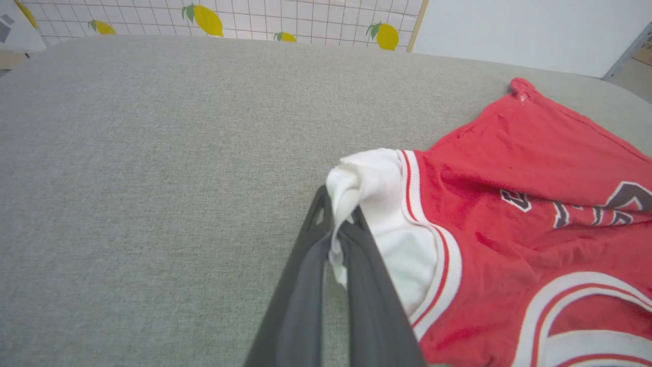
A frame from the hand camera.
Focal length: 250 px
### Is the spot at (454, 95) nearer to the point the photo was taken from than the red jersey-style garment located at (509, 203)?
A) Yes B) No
B

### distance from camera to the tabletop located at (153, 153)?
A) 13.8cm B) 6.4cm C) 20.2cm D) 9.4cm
C

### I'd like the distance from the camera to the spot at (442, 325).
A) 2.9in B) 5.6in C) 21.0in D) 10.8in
B

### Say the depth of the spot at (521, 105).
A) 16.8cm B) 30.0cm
B

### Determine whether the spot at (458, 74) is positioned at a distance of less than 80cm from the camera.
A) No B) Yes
B

